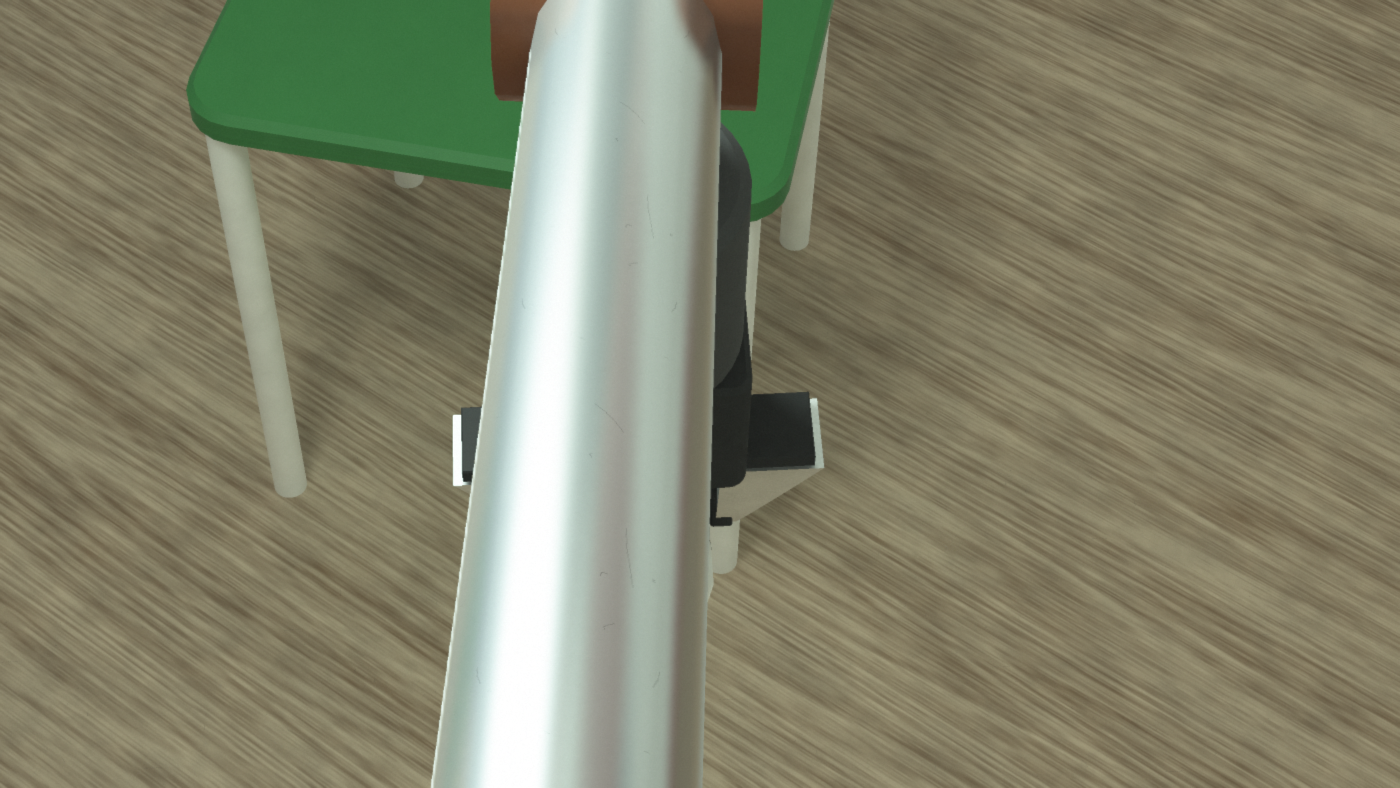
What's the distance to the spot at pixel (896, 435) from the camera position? Looking through the camera, the spot at pixel (896, 435) is about 202.7 cm away.
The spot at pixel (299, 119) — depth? The z-distance from the camera to the spot at pixel (299, 119) is 160.5 cm.
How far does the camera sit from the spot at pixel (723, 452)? In camera coordinates, the spot at pixel (723, 452) has a depth of 63.3 cm.
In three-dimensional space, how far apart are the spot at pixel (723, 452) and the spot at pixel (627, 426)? The distance separating the spot at pixel (723, 452) and the spot at pixel (627, 426) is roughly 26.6 cm.
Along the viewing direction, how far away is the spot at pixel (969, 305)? The depth at the spot at pixel (969, 305) is 212.6 cm.
